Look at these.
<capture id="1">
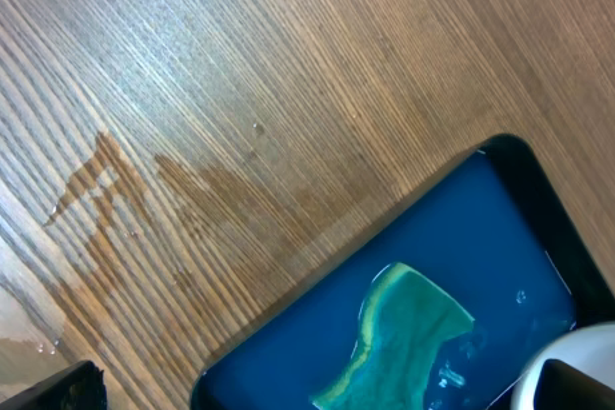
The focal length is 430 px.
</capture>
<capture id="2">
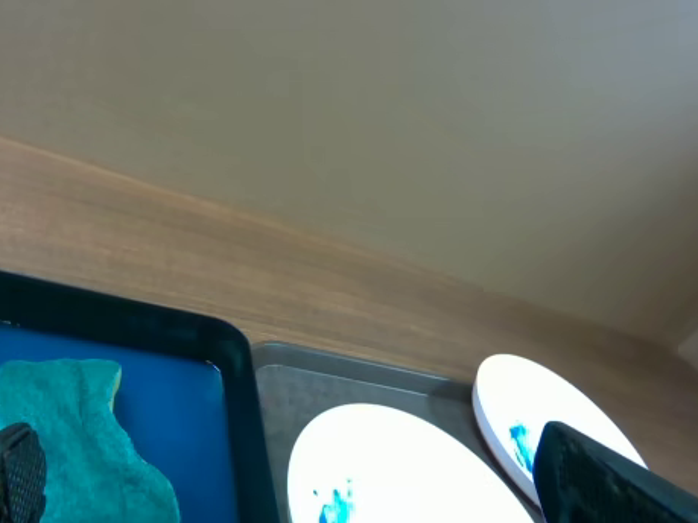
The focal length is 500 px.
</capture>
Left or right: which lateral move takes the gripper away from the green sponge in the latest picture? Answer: Right
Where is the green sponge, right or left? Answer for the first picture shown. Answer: Right
